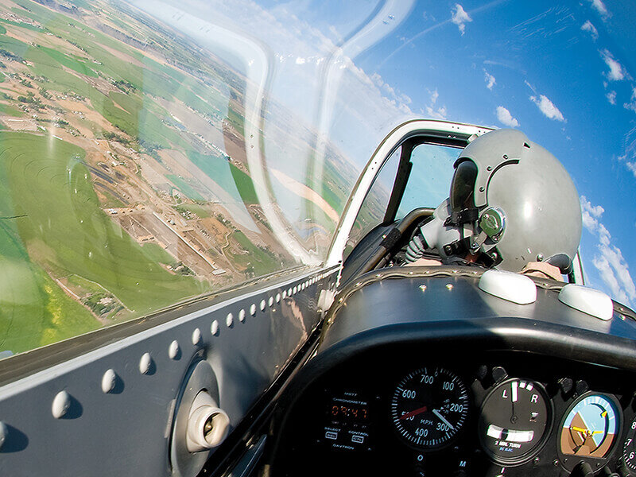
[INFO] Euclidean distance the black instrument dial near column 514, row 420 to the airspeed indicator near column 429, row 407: 8 cm
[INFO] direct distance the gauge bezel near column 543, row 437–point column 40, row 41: 51 cm
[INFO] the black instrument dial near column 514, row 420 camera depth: 48 cm
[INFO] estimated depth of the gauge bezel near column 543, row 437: 49 cm
